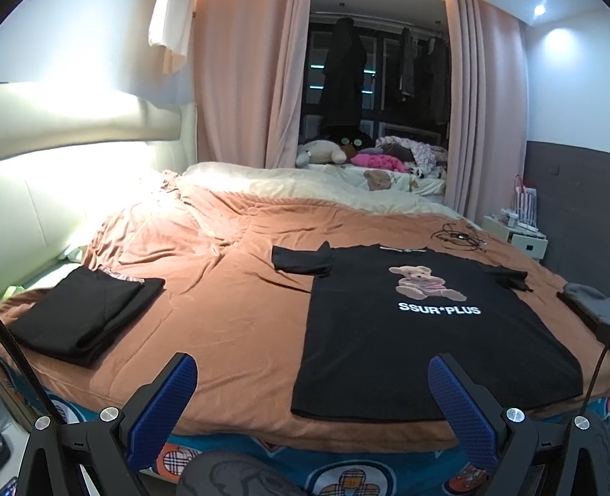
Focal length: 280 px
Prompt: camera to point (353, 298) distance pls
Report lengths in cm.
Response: Roughly 56.3 centimetres.

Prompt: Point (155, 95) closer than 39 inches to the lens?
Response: No

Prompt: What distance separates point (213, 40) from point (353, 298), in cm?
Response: The distance is about 199.8 centimetres.

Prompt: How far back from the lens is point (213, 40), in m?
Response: 1.505 metres or so.

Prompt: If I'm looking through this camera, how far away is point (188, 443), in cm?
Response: I'd say 28.4 centimetres.

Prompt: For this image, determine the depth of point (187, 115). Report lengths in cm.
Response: The camera is 160.3 centimetres from point (187, 115).

